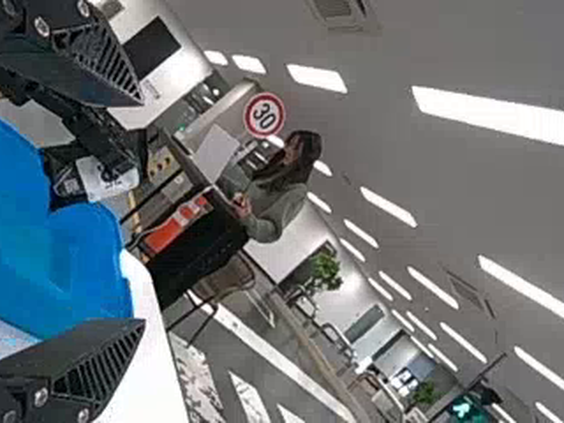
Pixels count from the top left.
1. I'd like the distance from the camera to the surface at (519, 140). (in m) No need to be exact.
2.62 metres.
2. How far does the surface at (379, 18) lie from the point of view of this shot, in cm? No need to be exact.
292 centimetres.
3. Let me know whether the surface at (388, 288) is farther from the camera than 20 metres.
No.
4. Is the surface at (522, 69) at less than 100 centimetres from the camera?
No.
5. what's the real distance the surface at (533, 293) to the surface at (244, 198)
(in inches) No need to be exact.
129 inches.
